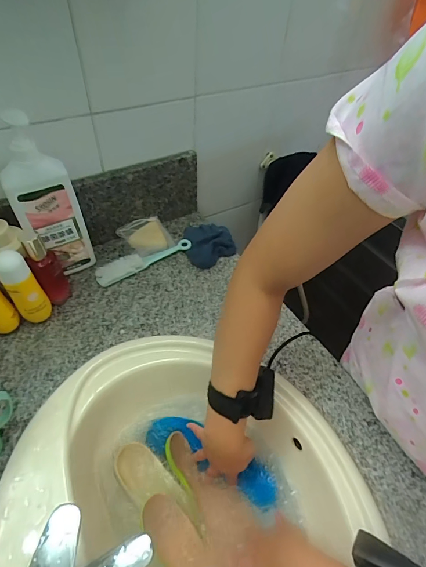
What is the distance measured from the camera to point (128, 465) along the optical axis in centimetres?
51.2

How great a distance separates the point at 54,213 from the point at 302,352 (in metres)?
0.48

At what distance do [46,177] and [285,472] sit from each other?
1.911ft

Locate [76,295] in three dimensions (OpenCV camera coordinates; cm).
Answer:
(-25.7, 2.2, 62.5)

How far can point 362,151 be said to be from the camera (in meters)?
0.23

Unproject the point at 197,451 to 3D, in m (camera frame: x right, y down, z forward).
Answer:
(-0.026, 0.276, 0.544)

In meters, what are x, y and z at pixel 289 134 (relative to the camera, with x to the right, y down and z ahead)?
(0.195, -0.381, 0.847)

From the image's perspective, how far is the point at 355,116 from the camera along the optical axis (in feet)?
0.82

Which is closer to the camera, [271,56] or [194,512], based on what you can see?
[194,512]

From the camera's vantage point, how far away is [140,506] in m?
0.48

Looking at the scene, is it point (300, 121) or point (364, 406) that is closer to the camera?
point (364, 406)

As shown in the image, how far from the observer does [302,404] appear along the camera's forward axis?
50.9cm

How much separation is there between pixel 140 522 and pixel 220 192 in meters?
0.72

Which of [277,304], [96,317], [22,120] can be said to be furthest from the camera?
[96,317]

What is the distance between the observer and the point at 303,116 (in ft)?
2.80

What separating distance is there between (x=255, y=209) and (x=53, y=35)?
607mm

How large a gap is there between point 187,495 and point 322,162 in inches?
19.42

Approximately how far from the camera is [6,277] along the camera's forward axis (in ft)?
1.58

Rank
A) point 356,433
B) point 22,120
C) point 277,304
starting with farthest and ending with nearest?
point 356,433
point 22,120
point 277,304

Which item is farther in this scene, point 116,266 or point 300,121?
point 300,121

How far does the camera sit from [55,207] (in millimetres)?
543

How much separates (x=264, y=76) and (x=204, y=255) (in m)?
0.39

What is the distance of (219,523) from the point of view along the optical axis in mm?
477
